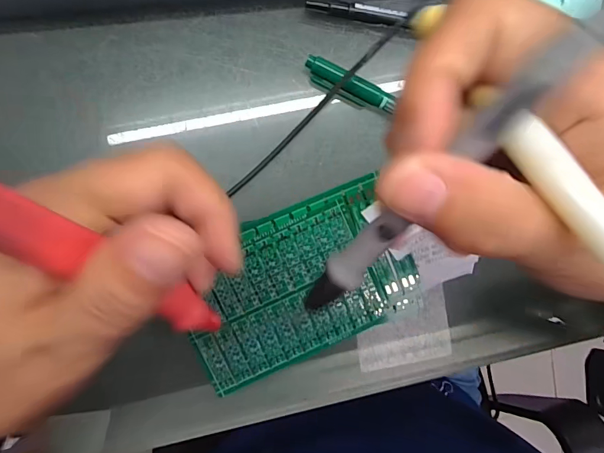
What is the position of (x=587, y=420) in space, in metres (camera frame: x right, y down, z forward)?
(0.331, 0.225, 0.453)

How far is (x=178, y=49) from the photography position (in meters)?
0.231

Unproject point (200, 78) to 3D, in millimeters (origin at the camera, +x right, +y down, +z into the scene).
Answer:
(-59, -87, 232)

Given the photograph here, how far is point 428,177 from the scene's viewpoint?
0.093 m

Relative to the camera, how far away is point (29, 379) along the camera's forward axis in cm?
10.6

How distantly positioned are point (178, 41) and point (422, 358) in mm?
252

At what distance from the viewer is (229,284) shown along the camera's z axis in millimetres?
203

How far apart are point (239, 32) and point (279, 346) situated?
180 millimetres

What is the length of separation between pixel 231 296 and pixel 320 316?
0.048 meters

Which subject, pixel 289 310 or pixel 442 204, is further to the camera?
pixel 289 310

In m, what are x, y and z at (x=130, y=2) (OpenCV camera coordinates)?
(-0.096, -0.125, 0.220)

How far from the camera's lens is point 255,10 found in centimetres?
23.1

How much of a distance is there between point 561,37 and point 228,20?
190 mm

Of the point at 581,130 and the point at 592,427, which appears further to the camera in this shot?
the point at 592,427

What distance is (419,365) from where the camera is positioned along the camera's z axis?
0.865ft

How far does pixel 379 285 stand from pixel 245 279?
71mm

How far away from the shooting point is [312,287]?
20.7cm

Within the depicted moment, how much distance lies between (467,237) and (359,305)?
0.120 m

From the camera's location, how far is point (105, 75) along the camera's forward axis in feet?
0.741

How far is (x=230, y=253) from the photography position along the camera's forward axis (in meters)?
0.132

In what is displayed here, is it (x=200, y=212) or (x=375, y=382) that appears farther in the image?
(x=375, y=382)

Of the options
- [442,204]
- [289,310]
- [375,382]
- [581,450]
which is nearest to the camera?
[442,204]

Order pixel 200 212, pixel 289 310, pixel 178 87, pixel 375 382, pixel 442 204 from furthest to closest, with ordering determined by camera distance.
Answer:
1. pixel 375 382
2. pixel 178 87
3. pixel 289 310
4. pixel 200 212
5. pixel 442 204
